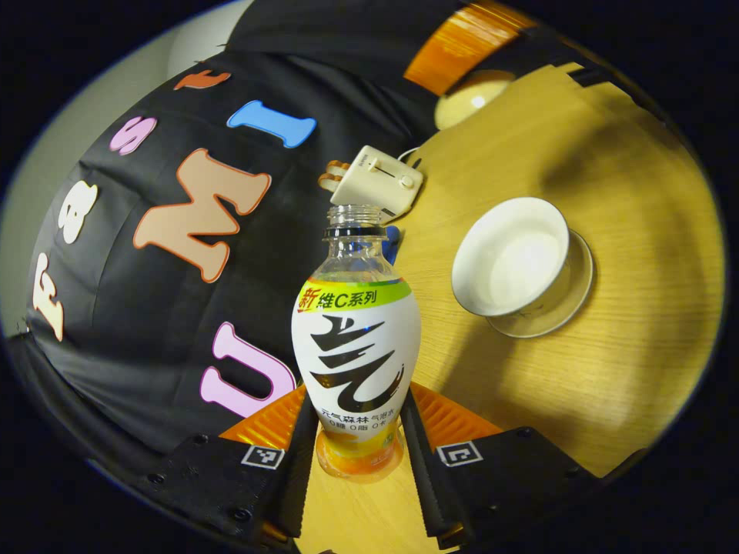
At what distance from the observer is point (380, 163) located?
0.438m

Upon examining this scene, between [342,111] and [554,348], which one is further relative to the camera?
[342,111]

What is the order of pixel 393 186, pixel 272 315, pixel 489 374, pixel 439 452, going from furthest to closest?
1. pixel 272 315
2. pixel 393 186
3. pixel 489 374
4. pixel 439 452

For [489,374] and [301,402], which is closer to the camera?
[301,402]

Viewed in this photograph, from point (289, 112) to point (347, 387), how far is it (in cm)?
88.9

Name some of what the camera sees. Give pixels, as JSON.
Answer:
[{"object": "water bottle", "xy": [356, 346]}, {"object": "table", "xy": [636, 361]}, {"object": "teacup", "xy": [513, 256]}]

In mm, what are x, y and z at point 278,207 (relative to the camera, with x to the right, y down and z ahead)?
(-249, -220, 621)

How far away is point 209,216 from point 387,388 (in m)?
0.662

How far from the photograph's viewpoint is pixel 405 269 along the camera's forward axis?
1.245 feet

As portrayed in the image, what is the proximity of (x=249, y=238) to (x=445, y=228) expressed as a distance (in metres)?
0.491

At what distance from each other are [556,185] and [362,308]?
0.242 m

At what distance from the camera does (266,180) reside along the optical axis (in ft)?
1.983

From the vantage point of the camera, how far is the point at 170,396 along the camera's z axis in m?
0.440

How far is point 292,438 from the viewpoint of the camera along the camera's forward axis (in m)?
0.073

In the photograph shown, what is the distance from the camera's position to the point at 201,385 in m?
0.492

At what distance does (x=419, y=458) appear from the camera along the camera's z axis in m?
0.064

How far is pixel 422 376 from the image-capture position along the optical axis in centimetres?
20.8

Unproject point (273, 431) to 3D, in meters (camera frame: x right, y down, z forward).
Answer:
(-0.039, 0.072, 0.077)
